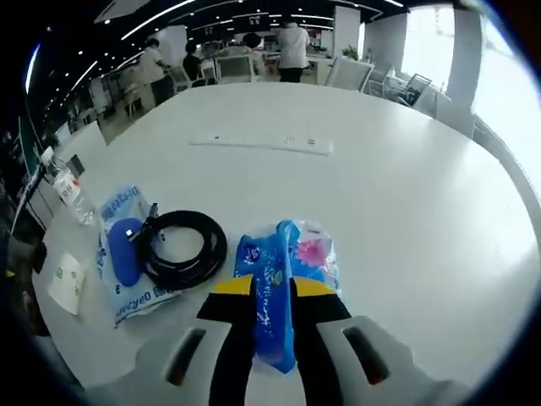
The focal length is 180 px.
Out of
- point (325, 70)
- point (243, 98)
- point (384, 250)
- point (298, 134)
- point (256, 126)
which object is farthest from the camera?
point (325, 70)

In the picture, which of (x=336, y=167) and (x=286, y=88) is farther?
(x=286, y=88)

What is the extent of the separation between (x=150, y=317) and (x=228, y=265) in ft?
0.38

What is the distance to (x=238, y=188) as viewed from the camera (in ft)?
0.83

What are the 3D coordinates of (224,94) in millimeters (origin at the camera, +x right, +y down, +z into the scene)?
(-194, -422, 607)

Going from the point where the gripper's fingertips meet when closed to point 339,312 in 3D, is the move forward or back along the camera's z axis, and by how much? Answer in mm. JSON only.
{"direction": "back", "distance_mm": 63}

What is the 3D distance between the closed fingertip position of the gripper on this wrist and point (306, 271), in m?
0.01

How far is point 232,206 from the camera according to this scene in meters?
0.23

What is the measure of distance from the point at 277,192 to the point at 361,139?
0.25 m

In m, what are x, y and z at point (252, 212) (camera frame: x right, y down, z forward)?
(-0.026, 0.016, 0.225)

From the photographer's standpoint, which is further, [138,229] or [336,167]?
[336,167]

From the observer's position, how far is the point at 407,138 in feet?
1.23

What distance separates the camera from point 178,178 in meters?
0.28

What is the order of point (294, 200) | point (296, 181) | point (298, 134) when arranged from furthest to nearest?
point (298, 134) > point (296, 181) > point (294, 200)

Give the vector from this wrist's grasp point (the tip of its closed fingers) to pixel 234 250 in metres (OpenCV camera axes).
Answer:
(-0.054, 0.001, 0.062)

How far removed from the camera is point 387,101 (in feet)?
2.02

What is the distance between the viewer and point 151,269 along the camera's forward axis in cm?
15.3

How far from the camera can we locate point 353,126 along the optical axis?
0.39 meters

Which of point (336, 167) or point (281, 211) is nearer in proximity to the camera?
point (281, 211)

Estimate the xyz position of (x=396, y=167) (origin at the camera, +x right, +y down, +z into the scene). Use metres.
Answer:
(0.242, -0.064, 0.286)

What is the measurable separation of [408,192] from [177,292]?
359mm

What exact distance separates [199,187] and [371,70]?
61.85 inches

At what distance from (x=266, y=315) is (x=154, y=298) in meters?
0.12

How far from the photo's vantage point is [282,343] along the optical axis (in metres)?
0.09

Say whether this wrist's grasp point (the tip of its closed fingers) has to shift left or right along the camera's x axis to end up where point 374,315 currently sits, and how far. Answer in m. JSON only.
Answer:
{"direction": "right", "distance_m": 0.092}

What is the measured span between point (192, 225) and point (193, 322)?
0.16 metres

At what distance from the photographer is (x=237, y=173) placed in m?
0.28
